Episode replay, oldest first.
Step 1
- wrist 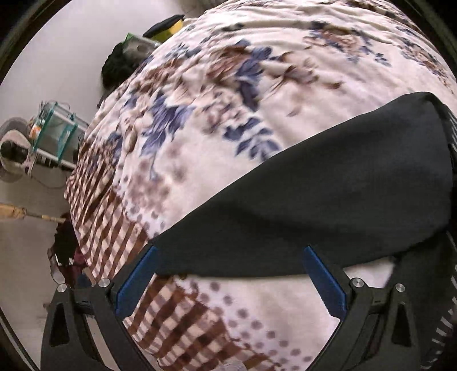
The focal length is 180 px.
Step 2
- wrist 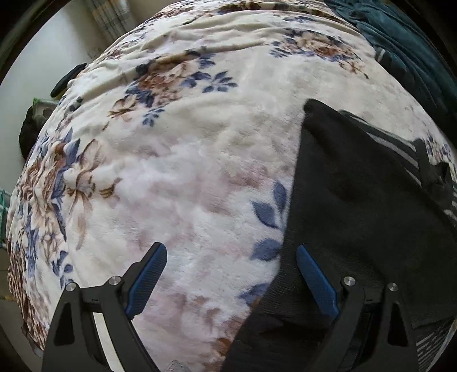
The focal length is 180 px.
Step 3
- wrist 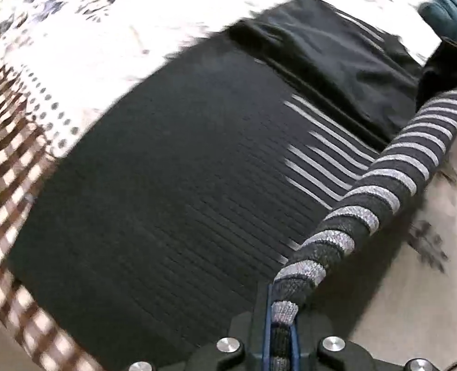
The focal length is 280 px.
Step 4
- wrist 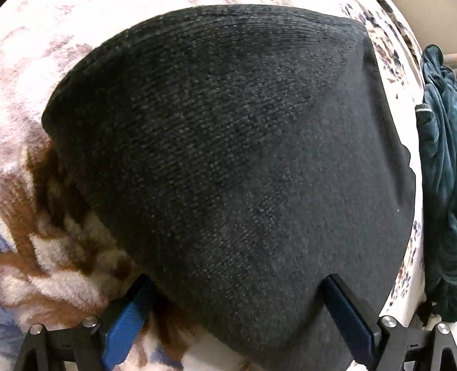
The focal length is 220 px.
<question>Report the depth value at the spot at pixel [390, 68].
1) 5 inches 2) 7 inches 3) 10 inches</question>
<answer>3</answer>
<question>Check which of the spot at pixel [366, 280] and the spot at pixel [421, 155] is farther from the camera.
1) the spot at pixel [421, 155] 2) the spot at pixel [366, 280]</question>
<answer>1</answer>
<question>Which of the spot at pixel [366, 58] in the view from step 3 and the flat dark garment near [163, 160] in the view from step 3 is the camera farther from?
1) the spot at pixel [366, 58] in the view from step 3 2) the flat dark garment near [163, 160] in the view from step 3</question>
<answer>1</answer>
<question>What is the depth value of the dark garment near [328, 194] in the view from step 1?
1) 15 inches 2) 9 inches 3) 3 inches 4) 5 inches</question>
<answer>4</answer>
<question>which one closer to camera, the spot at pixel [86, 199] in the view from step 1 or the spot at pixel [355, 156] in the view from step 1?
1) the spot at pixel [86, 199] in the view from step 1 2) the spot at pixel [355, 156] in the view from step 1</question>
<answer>2</answer>
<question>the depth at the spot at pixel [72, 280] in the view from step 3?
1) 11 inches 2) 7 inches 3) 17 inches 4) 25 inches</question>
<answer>2</answer>
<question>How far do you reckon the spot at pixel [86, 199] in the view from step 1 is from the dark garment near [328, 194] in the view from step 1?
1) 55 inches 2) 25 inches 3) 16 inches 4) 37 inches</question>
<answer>3</answer>
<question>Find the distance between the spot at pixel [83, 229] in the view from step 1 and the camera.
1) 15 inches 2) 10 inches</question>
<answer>2</answer>
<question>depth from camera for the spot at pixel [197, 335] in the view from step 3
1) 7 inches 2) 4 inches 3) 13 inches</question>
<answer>1</answer>
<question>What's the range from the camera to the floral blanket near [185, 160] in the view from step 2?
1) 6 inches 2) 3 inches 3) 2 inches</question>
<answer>1</answer>
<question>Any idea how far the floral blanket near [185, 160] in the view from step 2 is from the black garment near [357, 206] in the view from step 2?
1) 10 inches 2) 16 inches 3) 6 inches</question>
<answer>3</answer>
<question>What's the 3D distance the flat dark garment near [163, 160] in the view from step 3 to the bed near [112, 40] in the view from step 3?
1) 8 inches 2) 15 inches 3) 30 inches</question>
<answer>1</answer>
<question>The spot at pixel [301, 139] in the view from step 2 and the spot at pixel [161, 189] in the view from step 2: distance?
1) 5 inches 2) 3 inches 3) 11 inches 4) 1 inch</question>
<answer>1</answer>
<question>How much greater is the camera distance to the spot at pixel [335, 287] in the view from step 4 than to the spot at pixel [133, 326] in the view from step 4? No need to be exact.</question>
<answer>1 inch</answer>
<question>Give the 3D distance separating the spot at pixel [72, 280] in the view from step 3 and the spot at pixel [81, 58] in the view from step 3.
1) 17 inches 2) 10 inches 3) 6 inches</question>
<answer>2</answer>
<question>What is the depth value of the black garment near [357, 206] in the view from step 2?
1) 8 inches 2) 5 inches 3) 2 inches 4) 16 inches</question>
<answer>2</answer>
